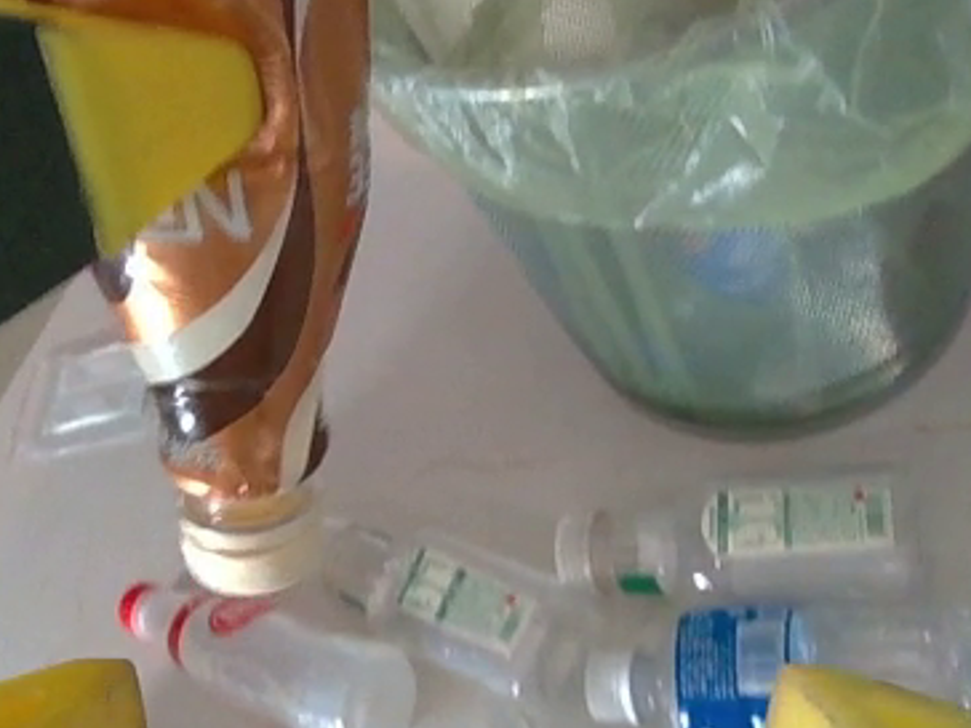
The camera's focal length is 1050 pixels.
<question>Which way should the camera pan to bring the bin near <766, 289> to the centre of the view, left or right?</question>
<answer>right</answer>
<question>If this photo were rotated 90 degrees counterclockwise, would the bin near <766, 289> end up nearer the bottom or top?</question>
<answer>top</answer>
